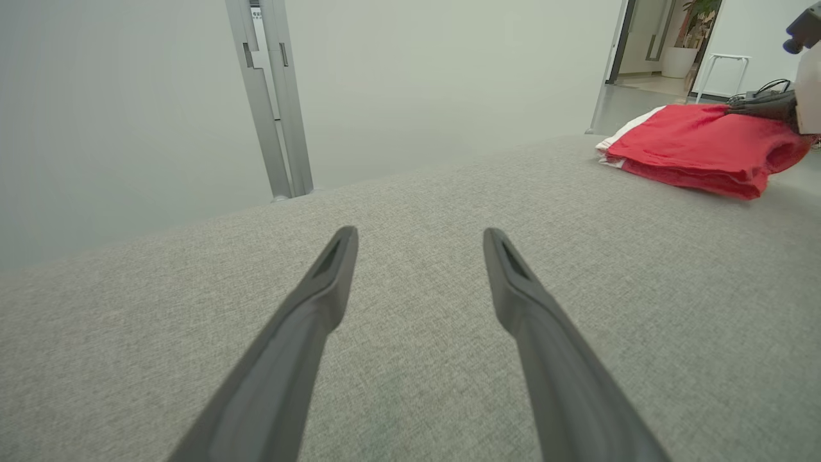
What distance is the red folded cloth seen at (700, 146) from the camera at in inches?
I'd say 12.6 inches.

